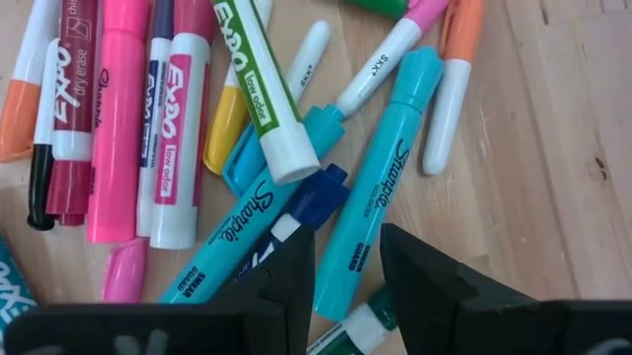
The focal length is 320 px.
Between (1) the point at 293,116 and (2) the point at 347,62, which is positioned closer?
(1) the point at 293,116

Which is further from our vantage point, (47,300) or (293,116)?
(47,300)

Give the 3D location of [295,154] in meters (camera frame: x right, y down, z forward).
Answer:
(-0.008, -0.009, 0.115)

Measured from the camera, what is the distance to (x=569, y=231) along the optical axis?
5.63 inches

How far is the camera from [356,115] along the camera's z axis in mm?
149

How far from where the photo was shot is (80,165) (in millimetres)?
138

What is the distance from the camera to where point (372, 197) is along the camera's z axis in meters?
0.130

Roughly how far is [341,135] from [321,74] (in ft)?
0.110

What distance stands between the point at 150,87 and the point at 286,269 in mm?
115

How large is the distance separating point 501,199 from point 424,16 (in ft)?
0.293

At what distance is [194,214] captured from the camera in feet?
0.452

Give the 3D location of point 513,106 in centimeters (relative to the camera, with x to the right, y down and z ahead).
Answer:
(9.1, -3.4, 14.7)

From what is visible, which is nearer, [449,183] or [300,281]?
[300,281]

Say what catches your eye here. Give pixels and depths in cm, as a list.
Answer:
- light blue marker (380,187): 13.1 cm

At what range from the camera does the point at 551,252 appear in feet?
0.468

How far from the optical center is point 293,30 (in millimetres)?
153

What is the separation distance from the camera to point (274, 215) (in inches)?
5.26

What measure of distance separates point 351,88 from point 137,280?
0.415 ft
